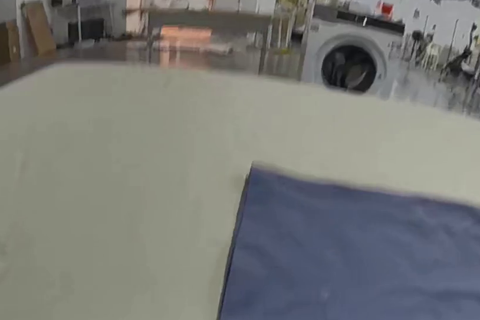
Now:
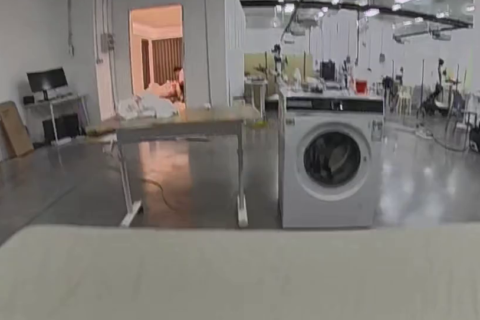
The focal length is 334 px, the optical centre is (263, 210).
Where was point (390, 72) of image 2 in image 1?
[421, 27]
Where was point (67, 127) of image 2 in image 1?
[92, 31]
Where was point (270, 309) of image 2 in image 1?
[279, 112]
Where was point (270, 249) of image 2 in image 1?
[284, 88]
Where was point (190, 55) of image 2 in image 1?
out of view
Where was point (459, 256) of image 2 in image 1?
[452, 128]
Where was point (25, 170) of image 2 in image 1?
[46, 65]
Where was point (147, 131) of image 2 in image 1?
[176, 19]
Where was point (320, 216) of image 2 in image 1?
hidden
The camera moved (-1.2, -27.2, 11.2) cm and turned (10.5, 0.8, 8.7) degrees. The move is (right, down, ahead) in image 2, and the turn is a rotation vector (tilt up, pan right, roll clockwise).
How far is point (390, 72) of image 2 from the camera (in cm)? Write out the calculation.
In image 1: (421, 27)
Lens distortion: too large to triangulate
Depth by eye ≈ 706.0 cm
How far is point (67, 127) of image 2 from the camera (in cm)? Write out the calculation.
In image 1: (92, 31)
Lens distortion: too large to triangulate
Depth by eye ≈ 510.2 cm
